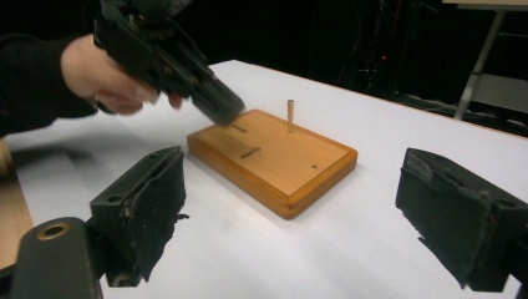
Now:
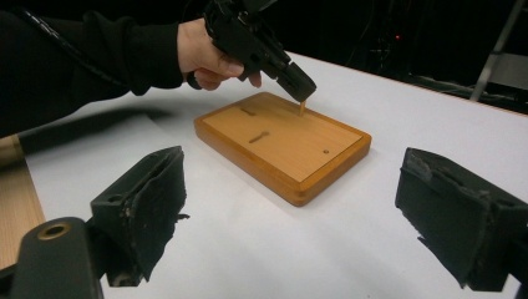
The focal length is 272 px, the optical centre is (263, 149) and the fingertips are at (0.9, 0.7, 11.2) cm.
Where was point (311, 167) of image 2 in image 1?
[300, 181]
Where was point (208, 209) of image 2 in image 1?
[200, 223]
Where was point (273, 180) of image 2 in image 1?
[263, 193]
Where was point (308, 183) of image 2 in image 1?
[297, 197]
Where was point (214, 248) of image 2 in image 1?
[205, 260]
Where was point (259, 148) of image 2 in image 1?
[250, 163]
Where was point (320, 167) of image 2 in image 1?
[309, 181]
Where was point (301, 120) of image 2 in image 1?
[291, 136]
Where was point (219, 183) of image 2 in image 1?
[211, 198]
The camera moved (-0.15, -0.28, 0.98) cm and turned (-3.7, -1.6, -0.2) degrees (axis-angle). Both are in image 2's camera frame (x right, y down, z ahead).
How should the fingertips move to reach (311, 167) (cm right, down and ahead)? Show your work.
Same point in image 1: (300, 181)
Lens distortion: small
Corrected for the turn = (300, 181) rotated by (3.7, 1.6, 0.2) degrees = (307, 164)
Disparity in x = 307 − 311 = -4 px, too small to triangulate
Depth by eye ≈ 24.8 cm
Right of the camera = (x − centre x) × depth / focal length = (311 − 263) × 24.8 / 272 = 4.4 cm
Down from the camera = (y − centre y) × depth / focal length = (167 − 149) × 24.8 / 272 = 1.6 cm
Offset = (right, down, depth) − fingertips = (4.4, 1.6, 24.8) − (0.9, 0.7, 11.2) = (3.5, 0.9, 13.6) cm
Would closing now pinch that exact spot? no
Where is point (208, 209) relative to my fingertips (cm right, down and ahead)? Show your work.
Same point in image 1: (200, 223)
Lens distortion: small
Corrected for the turn = (200, 223) rotated by (3.7, 1.6, 0.2) degrees = (209, 204)
Disparity in y = 204 − 209 = -5 px, too small to triangulate
Depth by eye ≈ 23.8 cm
Right of the camera = (x − centre x) × depth / focal length = (208 − 263) × 23.8 / 272 = -4.8 cm
Down from the camera = (y − centre y) × depth / focal length = (209 − 149) × 23.8 / 272 = 5.2 cm
Offset = (right, down, depth) − fingertips = (-4.8, 5.2, 23.8) − (0.9, 0.7, 11.2) = (-5.7, 4.5, 12.6) cm
Would closing now pinch that exact spot? no
